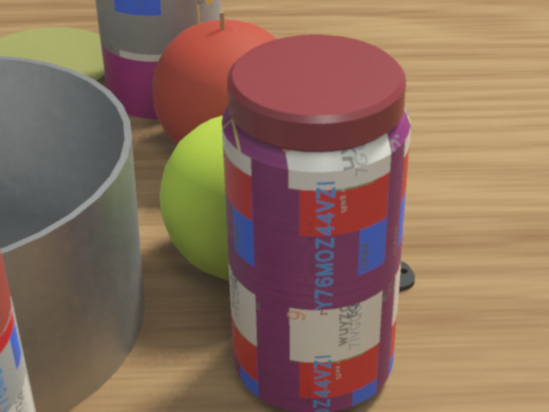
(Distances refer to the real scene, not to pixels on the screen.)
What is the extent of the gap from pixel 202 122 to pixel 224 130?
6.79 inches

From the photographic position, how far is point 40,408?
0.429m

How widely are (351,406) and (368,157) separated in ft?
0.402

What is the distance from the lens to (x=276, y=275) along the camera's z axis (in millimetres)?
392

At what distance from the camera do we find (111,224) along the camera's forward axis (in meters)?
0.421

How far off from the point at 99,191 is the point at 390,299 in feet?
0.408

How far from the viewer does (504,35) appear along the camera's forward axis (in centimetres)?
72.2

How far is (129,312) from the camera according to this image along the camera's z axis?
46.0 centimetres

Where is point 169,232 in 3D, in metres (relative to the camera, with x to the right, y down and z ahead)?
(-0.050, 0.012, 0.489)

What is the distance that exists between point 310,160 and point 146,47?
27.4 centimetres

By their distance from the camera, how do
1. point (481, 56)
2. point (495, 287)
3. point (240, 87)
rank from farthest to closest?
point (481, 56) > point (495, 287) > point (240, 87)

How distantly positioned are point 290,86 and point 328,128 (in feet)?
0.085

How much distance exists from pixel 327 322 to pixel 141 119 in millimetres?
275

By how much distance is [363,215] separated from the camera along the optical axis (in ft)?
1.233

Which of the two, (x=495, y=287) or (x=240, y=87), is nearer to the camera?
(x=240, y=87)

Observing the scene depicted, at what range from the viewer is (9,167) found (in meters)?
0.537

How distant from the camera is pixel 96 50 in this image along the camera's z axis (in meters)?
0.704

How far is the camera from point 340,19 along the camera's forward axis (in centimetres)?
74.7

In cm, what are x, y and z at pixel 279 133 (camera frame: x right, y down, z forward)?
(0.2, -2.5, 35.7)

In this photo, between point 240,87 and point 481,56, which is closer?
point 240,87

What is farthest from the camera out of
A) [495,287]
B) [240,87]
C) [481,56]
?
[481,56]

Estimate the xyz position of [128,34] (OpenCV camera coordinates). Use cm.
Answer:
(-8.6, -10.1, 60.6)

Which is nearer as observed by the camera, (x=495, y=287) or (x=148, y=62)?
(x=495, y=287)
